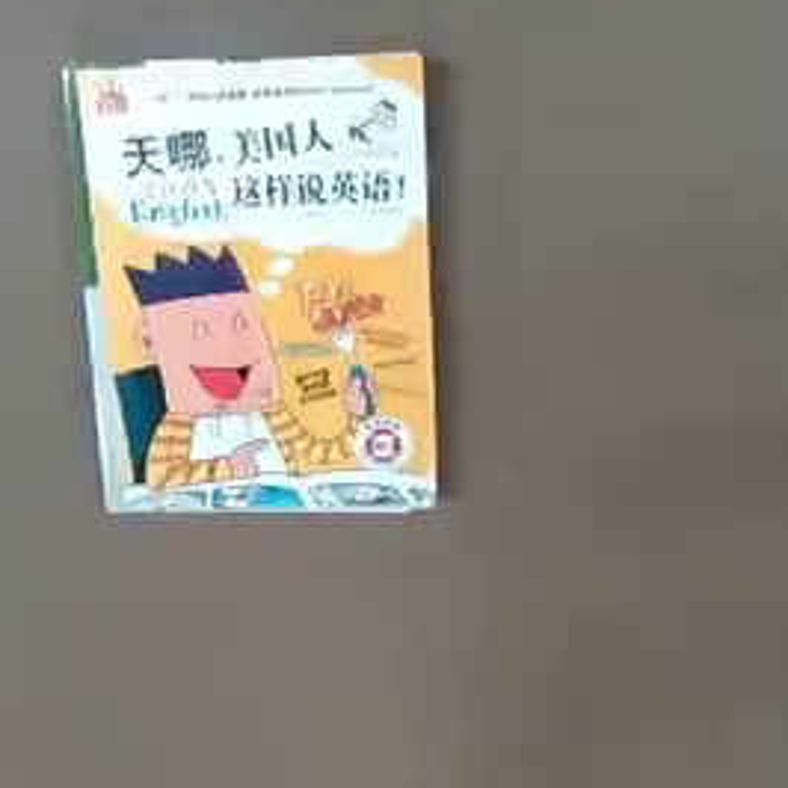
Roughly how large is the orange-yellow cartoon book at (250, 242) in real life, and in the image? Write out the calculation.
Physical size ≈ 23.5 cm
Edges: (244, 61), (260, 508)
Size in pixels = √((260 - 244)² + (508 - 61)²) = 447 px
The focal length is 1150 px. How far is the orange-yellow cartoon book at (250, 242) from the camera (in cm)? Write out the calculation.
Distance from the camera = focal length × physical size / size in pixels = 1150 × 23.5 / 447 = 60.5 cm
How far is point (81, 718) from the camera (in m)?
0.706
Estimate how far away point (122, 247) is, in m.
0.601
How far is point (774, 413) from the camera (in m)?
0.630
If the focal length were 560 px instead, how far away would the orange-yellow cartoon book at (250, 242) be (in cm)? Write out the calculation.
Distance from the camera = focal length × physical size / size in pixels = 560 × 23.5 / 447 = 29.4 cm
